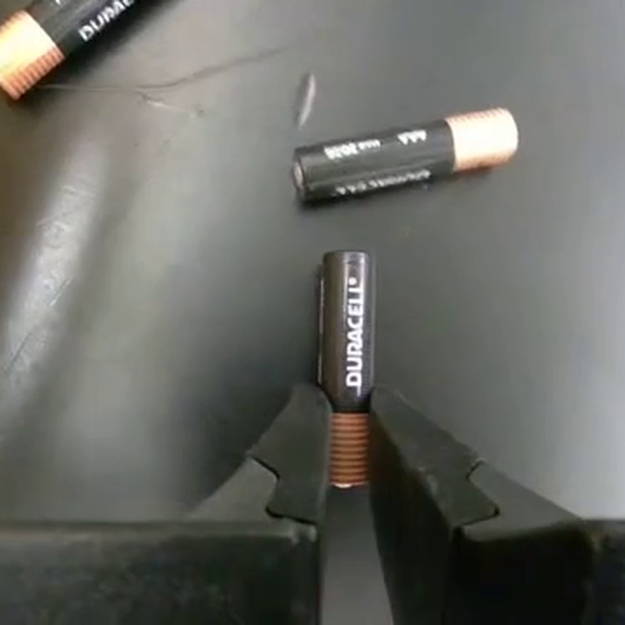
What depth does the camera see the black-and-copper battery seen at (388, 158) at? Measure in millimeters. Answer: Approximately 109 mm.
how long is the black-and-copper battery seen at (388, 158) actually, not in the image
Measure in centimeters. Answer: About 4.6 cm, I think.
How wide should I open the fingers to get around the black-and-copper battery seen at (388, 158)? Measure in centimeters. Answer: 1.1 cm, roughly.
